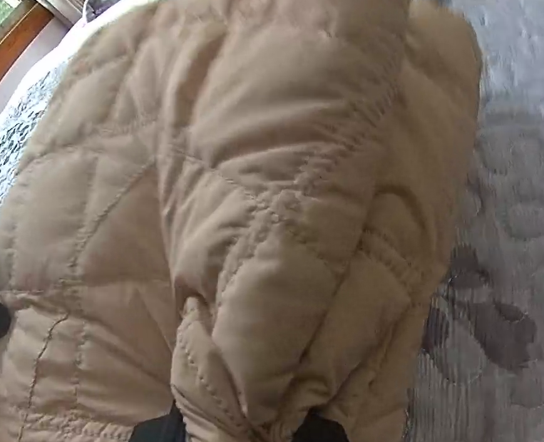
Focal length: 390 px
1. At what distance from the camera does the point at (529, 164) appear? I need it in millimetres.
151 millimetres
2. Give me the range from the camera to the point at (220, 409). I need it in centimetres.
7.6 centimetres
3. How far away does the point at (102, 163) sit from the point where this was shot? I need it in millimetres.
139 millimetres
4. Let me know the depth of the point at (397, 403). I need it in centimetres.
9.7 centimetres
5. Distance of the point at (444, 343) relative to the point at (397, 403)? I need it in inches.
1.8 inches
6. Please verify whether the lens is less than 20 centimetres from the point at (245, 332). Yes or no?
Yes
